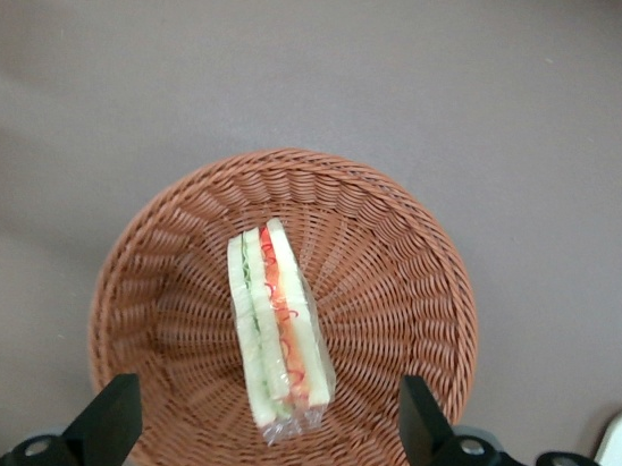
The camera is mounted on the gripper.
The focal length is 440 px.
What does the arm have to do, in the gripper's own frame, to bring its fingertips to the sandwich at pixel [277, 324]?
Left 0.006 metres, down 0.021 metres and forward 0.117 metres.

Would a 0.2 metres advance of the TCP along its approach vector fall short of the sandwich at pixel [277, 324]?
No.

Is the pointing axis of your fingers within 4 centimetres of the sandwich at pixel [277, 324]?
Yes.

